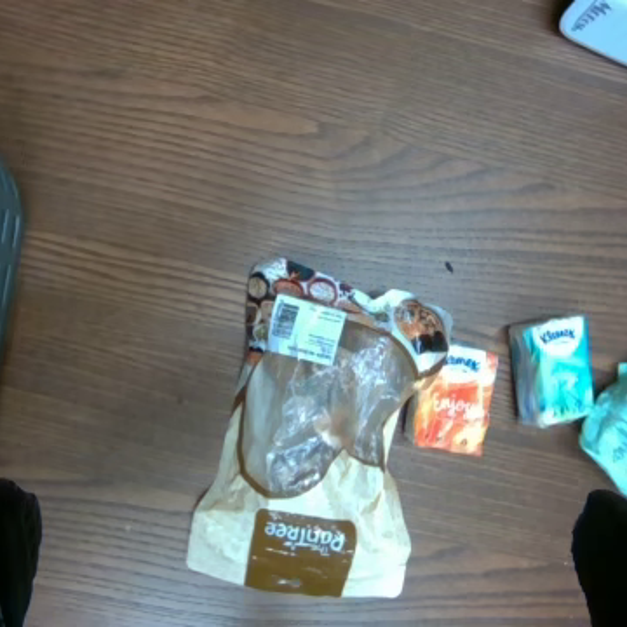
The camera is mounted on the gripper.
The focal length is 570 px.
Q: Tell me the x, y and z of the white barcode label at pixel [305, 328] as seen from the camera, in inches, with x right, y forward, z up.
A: [0.1, 14.9, -0.3]
